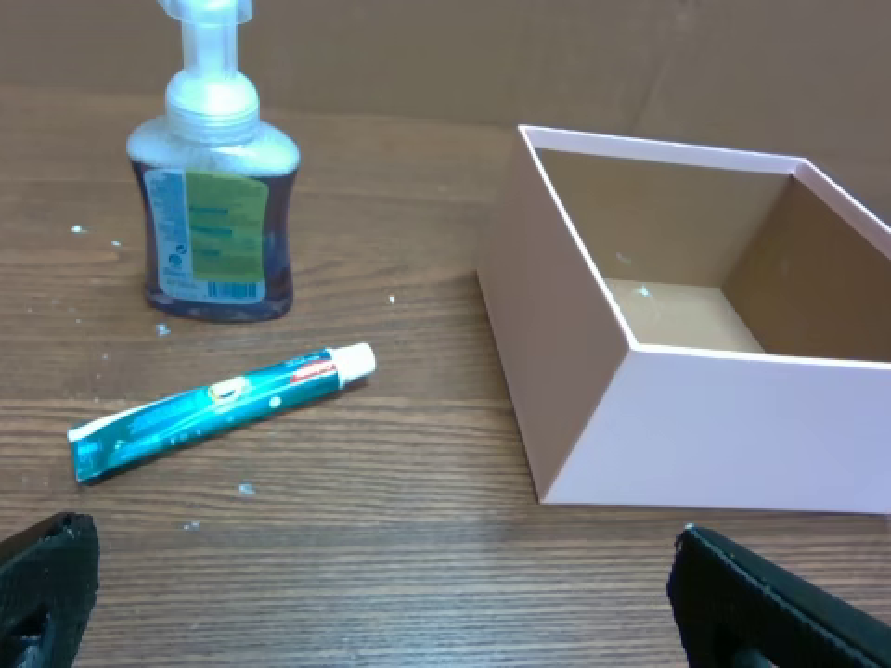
I'm about to grab the teal toothpaste tube. How wide is it, in cm? Roughly is fine. Approx. 2 cm.
How long is the teal toothpaste tube from one end to the other, in cm? Roughly is fine. Approx. 15 cm.
Work out how far the teal toothpaste tube is from the camera's viewpoint. In cm, please. Roughly is fine. Approx. 27 cm.
